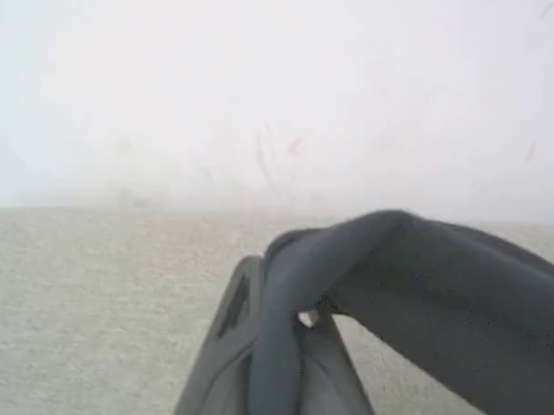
[INFO] pixel (312,209) range from camera: 497 millimeters.
[INFO] pixel (348,39) range from camera: 388 millimeters.
[INFO] pixel (398,83) range from camera: 404 millimeters.
[INFO] pixel (261,59) range from camera: 410 millimeters.
[INFO] pixel (227,189) range from camera: 499 millimeters.
[INFO] pixel (215,276) range from camera: 314 millimeters.
[INFO] pixel (159,316) depth value: 283 millimeters.
